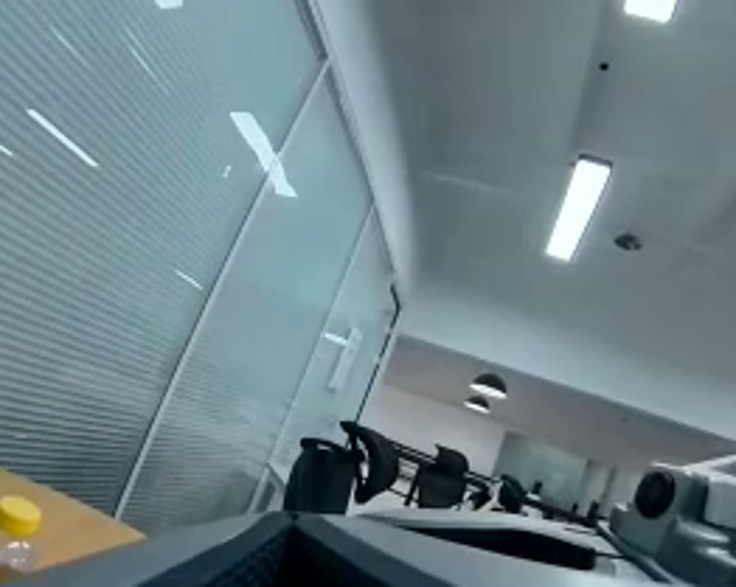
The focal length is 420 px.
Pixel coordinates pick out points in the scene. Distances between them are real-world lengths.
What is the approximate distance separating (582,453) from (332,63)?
19.468 feet

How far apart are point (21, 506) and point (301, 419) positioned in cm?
228.2

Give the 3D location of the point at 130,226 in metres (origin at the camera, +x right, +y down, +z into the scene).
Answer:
(-0.592, -0.177, 0.958)

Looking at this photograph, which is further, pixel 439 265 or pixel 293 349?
pixel 439 265

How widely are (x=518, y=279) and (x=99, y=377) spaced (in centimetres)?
413.4

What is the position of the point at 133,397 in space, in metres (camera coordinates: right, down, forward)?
(-0.686, 0.310, 1.108)

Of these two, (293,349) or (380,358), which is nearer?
(293,349)

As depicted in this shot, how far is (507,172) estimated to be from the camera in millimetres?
3439

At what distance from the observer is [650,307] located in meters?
4.221

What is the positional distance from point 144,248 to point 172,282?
0.537 ft

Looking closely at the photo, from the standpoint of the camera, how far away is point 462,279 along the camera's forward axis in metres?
4.434

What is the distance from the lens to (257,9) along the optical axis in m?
1.160

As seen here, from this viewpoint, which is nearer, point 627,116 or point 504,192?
point 627,116

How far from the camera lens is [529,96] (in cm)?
274.1

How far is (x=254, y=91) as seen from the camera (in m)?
1.273

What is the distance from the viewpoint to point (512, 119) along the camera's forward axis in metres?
2.953

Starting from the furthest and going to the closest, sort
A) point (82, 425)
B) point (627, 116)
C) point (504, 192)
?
1. point (504, 192)
2. point (627, 116)
3. point (82, 425)

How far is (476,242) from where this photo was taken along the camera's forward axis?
435.2 centimetres

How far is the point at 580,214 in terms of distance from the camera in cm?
269.2

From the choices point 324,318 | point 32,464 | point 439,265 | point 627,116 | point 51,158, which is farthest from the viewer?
point 439,265

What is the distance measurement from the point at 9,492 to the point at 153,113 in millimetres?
906

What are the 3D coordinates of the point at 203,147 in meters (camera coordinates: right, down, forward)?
(-0.463, -0.429, 1.131)

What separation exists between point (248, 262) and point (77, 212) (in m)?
0.735
